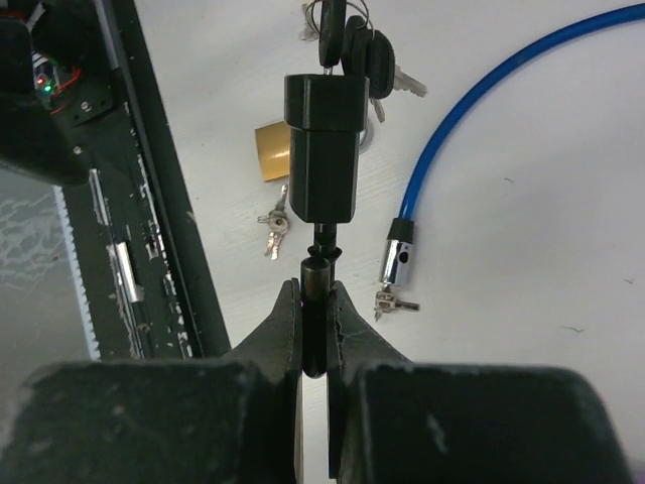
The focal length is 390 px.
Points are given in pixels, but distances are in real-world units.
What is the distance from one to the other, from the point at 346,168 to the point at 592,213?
29.8 cm

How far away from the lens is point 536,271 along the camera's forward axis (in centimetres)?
33.8

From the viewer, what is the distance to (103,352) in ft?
1.445

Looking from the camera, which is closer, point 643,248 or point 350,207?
point 350,207

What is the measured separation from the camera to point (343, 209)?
0.135 metres

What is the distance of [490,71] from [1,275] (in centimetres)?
60.6

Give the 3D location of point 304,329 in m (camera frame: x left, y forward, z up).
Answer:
(0.004, 0.096, -0.021)

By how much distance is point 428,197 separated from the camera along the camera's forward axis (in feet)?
1.201

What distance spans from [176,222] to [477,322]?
0.328 meters

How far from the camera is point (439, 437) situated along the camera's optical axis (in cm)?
3.1

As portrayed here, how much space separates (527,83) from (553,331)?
0.220 metres

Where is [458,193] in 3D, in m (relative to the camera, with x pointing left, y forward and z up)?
(-0.124, 0.360, 0.046)

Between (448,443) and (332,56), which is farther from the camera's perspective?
(332,56)

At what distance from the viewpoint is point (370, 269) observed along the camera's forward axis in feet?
1.230

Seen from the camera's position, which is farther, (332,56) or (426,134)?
(426,134)

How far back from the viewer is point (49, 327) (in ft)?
1.518

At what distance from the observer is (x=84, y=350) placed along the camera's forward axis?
0.448m

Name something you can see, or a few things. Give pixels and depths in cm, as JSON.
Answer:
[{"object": "black cylindrical lock", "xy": [323, 151], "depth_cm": 12.7}, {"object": "brass padlock", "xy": [270, 151], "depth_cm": 39.1}]
